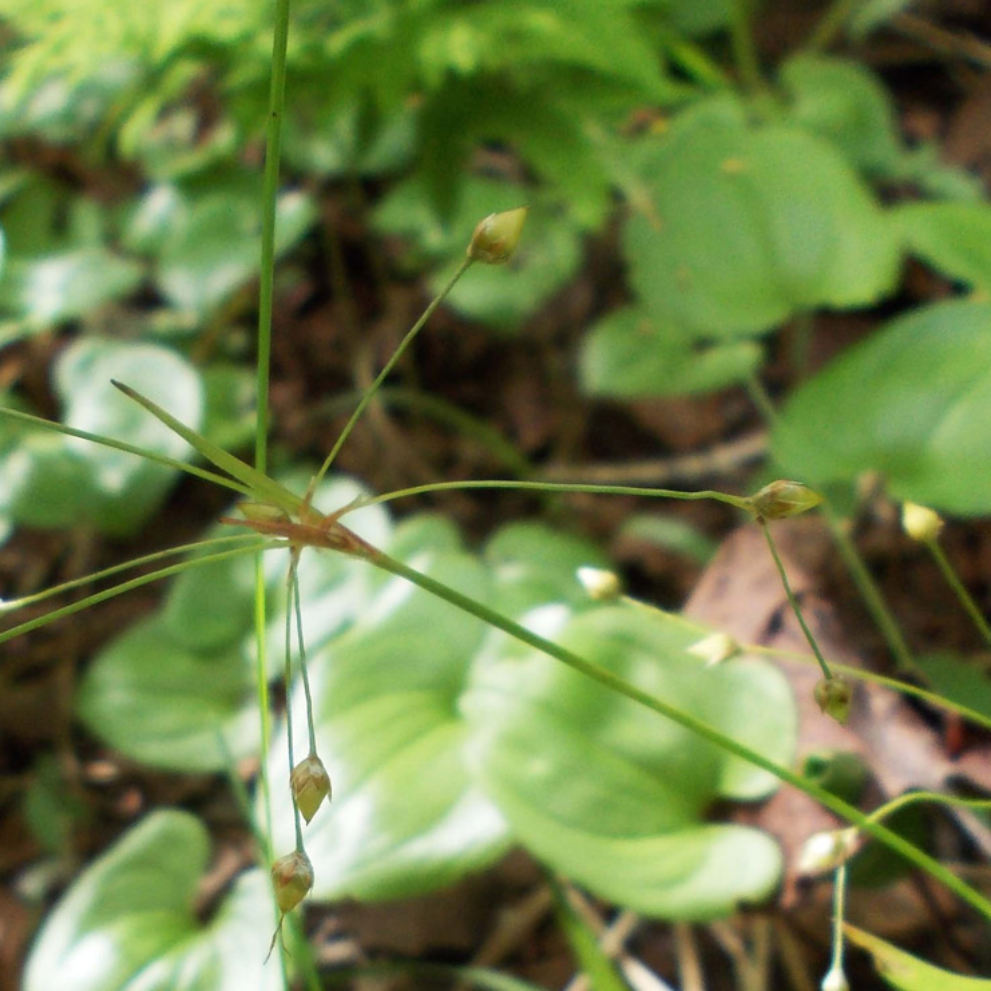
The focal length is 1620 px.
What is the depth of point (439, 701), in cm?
12.5
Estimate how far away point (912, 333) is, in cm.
12.1
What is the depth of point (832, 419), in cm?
12.2
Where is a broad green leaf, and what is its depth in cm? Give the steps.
Location: (393, 748)
Edges: (375, 898), (420, 555)
Apparent size = √((420 − 375)² + (898 − 555)²) = 346 px
Physical size ≈ 2.6 cm
Depth = focal length × physical size ÷ apparent size = 1620 × 2.6 ÷ 346 = 12.2 cm
